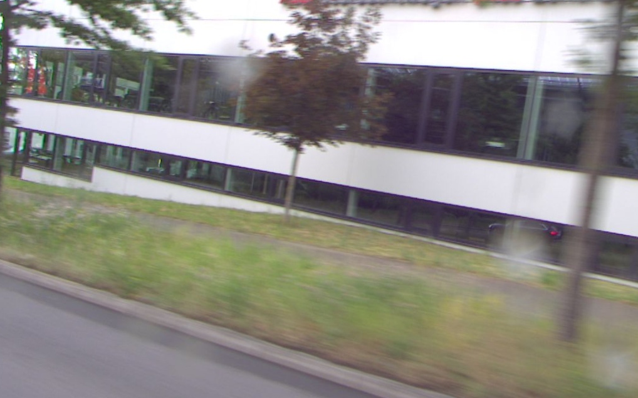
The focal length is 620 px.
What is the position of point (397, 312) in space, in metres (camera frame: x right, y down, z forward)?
(0.83, 1.15, 6.42)

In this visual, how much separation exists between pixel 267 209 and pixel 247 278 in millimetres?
15988

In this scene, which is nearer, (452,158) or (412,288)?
(412,288)

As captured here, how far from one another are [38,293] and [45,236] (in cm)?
279

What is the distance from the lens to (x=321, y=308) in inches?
240

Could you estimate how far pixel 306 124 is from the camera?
16685mm

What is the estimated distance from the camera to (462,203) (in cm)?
1817

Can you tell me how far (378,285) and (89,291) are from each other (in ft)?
11.3

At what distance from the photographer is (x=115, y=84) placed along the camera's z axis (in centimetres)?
4338

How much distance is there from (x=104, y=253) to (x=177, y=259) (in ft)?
6.58

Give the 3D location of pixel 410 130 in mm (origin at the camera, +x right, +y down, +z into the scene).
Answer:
(3331, -2410, 22333)

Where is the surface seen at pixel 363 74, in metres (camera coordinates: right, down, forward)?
(1.26, -3.30, 17.16)

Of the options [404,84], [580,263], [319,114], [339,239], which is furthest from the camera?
[404,84]

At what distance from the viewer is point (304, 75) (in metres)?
17.6

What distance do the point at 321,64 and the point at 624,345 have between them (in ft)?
37.7

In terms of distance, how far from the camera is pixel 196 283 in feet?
25.3

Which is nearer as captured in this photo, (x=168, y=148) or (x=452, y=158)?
(x=452, y=158)

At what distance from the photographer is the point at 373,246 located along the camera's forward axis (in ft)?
49.8

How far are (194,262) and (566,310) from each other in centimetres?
528

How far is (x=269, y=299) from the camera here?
685 centimetres

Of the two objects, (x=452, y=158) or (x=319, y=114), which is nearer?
(x=319, y=114)

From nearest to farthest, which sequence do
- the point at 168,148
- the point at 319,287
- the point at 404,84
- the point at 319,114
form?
the point at 319,287 < the point at 319,114 < the point at 404,84 < the point at 168,148

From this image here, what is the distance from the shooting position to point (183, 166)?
26.3 m
